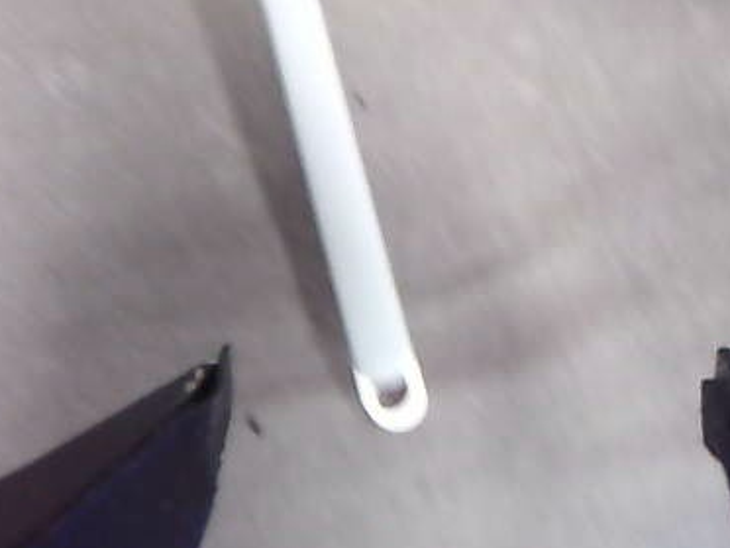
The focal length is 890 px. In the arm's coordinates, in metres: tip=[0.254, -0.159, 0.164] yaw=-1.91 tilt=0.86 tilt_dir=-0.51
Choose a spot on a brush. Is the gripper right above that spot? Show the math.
Brush: pixel (322, 105)
Spot straight below the gripper: (376, 529)
Offset right in the picture ~ -0.027 m
Offset up in the picture ~ 0.130 m
Picture right, in the arm's axes = (cos(yaw), sin(yaw)) = (cos(-1.91), sin(-1.91)) = (-0.333, -0.943)
Picture up, in the arm's axes = (-sin(yaw), cos(yaw)) = (0.943, -0.333)
Move = offset right * picture right + offset up * picture up = -0.027 * (-0.333, -0.943) + 0.130 * (0.943, -0.333) = (0.132, -0.018) m
New position = tip + move = (0.254, -0.159) + (0.132, -0.018) = (0.386, -0.177) m
Length of the move = sqrt(0.132**2 + (-0.018)**2) = 0.133 m
Lined up (within 0.02 m)? 0.133 >= 0.02, so no
